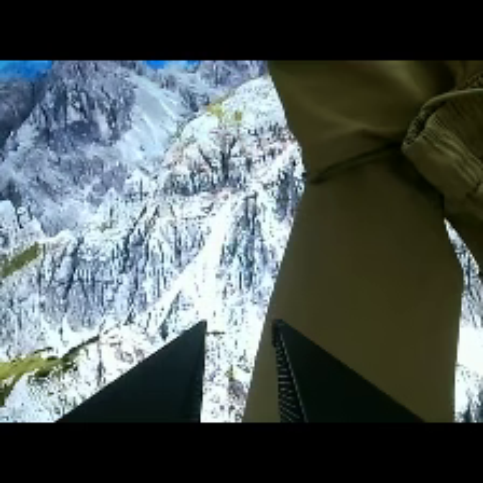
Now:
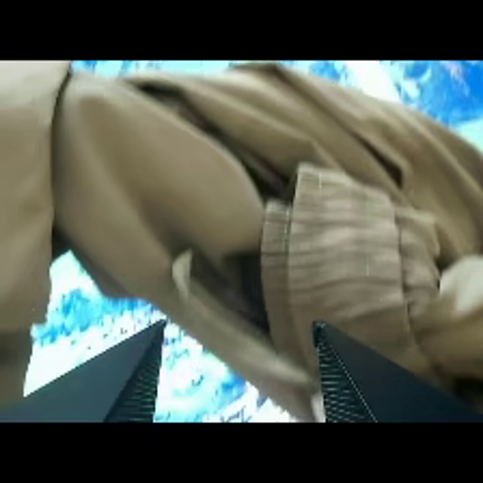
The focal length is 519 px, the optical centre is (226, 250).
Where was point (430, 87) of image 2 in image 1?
out of view
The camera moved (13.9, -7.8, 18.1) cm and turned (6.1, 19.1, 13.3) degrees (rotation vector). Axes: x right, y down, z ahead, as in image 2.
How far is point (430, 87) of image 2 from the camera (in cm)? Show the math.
Match in image 1: out of view, so can't triangulate
Depth by eye ≈ 40.4 cm
